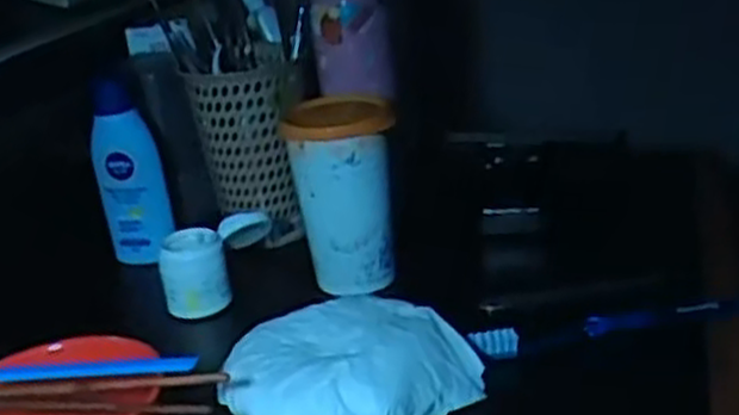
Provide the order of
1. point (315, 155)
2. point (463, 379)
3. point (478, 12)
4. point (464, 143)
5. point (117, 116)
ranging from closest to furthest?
1. point (463, 379)
2. point (315, 155)
3. point (117, 116)
4. point (464, 143)
5. point (478, 12)

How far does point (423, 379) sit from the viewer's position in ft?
1.587

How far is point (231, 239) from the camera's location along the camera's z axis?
65.0cm

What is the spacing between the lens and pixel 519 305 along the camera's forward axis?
60.1 cm

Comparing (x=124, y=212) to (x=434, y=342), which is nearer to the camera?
(x=434, y=342)

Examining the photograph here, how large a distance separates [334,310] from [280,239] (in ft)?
0.657

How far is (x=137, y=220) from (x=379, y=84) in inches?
8.46

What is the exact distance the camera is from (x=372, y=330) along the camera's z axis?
50.9 cm

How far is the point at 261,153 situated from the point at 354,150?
128 mm

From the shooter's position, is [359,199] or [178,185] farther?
[178,185]

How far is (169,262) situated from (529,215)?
0.259m

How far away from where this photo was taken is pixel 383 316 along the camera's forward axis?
0.529m

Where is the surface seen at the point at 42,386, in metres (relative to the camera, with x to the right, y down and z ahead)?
(-0.164, 0.090, 0.470)

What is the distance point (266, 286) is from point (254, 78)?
17.2 cm

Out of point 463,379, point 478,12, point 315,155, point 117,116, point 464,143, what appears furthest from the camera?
point 478,12

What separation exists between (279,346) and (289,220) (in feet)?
0.712

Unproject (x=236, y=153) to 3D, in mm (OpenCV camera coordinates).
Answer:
(-99, -40, 697)

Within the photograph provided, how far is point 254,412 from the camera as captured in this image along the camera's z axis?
0.486m

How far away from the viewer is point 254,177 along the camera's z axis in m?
0.708

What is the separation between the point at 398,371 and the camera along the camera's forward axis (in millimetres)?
477

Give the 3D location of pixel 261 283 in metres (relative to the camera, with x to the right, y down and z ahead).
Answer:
(-0.086, 0.060, 0.740)

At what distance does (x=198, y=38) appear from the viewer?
2.462 ft

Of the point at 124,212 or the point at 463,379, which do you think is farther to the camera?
the point at 124,212
